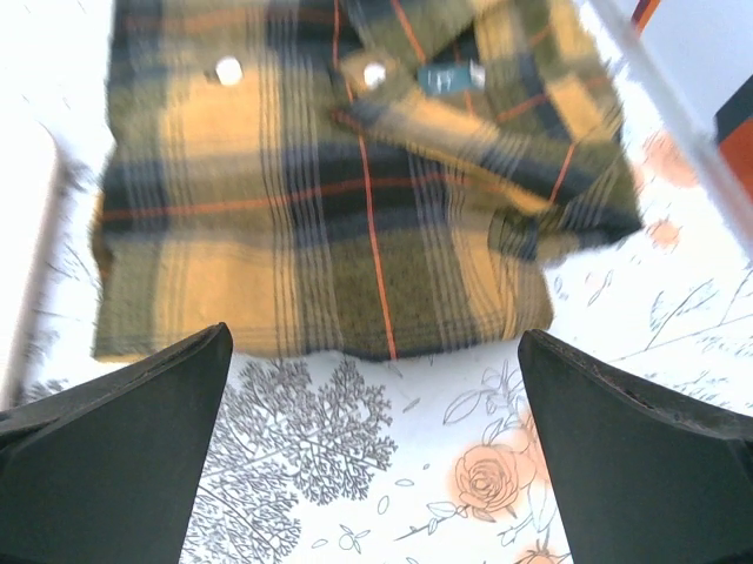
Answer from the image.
fingertips to the plaid shirt @ (307, 206), forward component along the gripper's pointing direction only? Reply in plain English.
Something like 8.0 cm.

